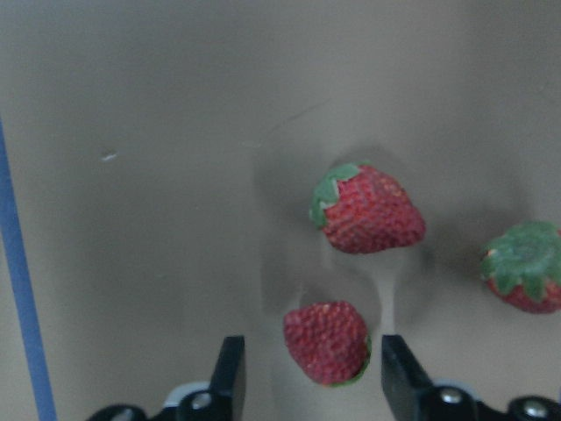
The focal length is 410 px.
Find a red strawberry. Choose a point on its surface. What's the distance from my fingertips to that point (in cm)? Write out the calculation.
Where the fingertips would meet: pixel (312, 358), depth ~ 16.0 cm
Red strawberry: pixel (326, 333), depth ~ 15.1 cm
Forward = object depth - fingertip depth = 15.1 - 16.0 = -0.9 cm
Right of the fingertips ~ 0.4 cm
Down from the fingertips ~ -1.3 cm
Total distance = sqrt(forward**2 + right**2 + down**2) = sqrt((-0.9)**2 + 0.4**2 + (-1.3)**2) = 1.6 cm
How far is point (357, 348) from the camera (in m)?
0.15
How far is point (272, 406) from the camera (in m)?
0.18
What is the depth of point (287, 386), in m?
0.18
